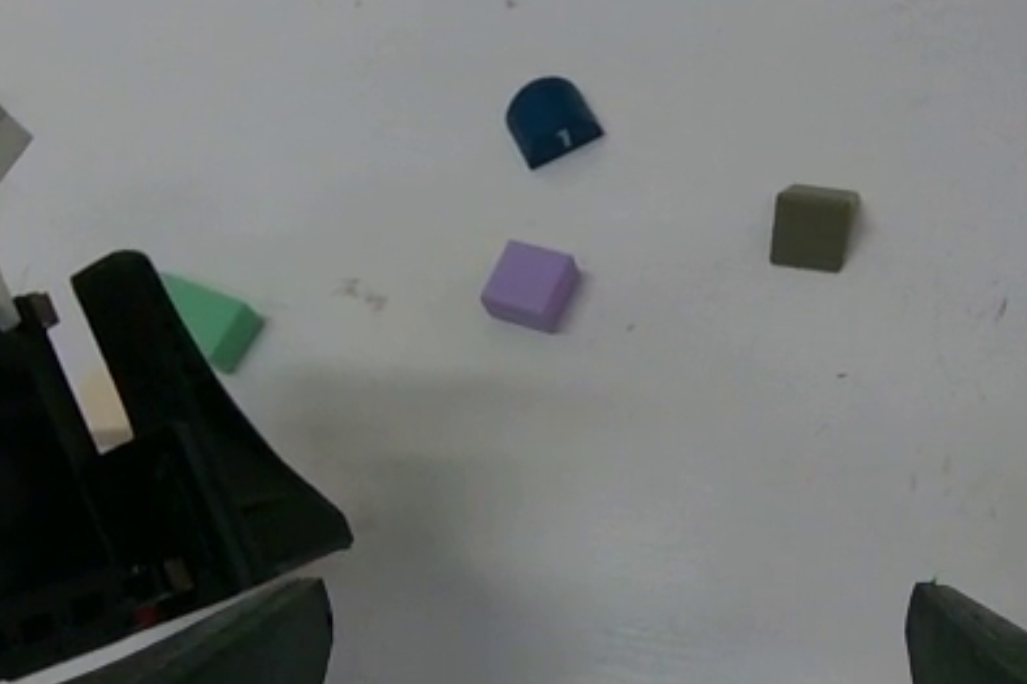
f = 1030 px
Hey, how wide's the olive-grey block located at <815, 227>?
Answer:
about 3.1 cm
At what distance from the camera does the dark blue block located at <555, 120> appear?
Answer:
about 43.8 cm
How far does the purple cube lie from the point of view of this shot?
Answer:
about 40.7 cm
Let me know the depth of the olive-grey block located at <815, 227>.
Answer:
about 39.9 cm
